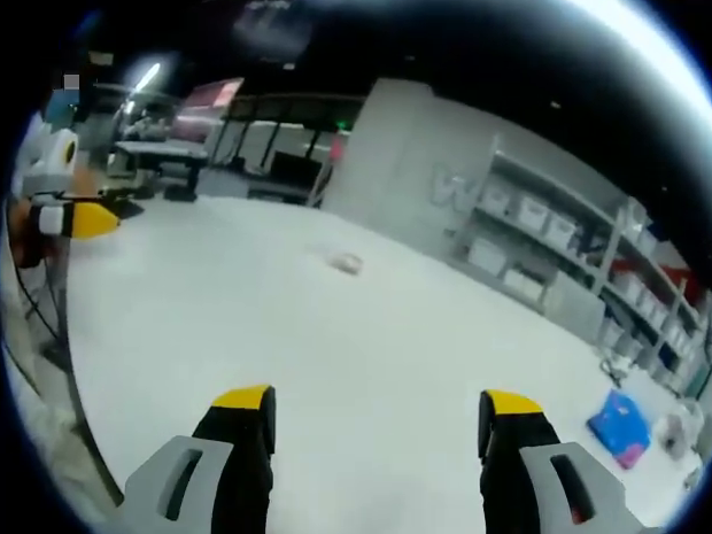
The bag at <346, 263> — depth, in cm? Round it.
approximately 45 cm
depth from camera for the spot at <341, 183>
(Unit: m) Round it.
approximately 3.00 m
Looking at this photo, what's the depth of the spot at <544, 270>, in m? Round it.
approximately 2.25 m
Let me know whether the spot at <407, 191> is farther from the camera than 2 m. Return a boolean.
true
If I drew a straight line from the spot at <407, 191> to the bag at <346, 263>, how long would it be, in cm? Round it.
approximately 265 cm
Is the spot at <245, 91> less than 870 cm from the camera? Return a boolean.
true
